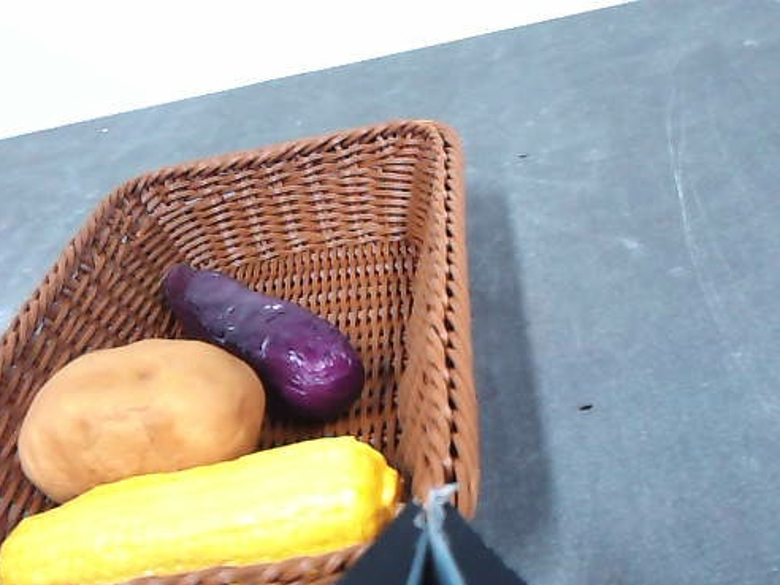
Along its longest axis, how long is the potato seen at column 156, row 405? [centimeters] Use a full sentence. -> The overall length of the potato seen at column 156, row 405 works out to 8.3 centimeters.
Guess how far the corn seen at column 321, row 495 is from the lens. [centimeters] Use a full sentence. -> The camera sees the corn seen at column 321, row 495 at a depth of 21.3 centimeters.
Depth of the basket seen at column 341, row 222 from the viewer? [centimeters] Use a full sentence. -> The range from the camera to the basket seen at column 341, row 222 is 39.9 centimeters.
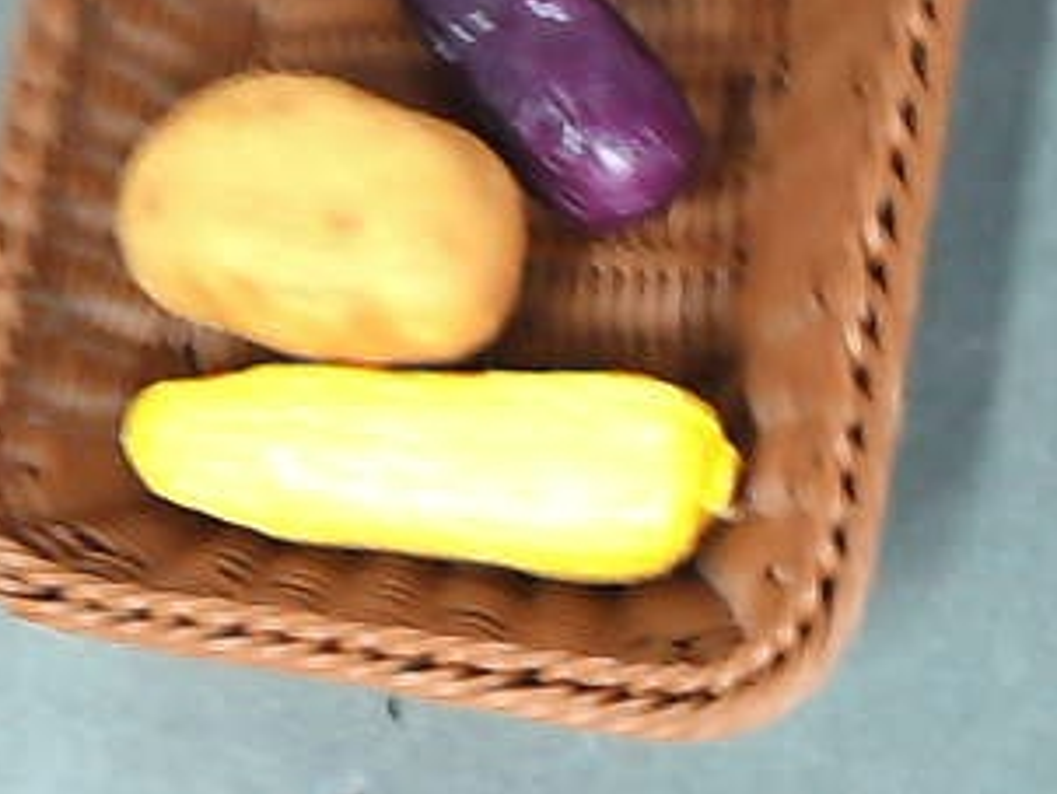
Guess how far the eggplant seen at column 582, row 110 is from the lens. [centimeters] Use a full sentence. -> The camera sees the eggplant seen at column 582, row 110 at a depth of 32.1 centimeters.
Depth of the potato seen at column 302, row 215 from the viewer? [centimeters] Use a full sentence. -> The range from the camera to the potato seen at column 302, row 215 is 31.5 centimeters.
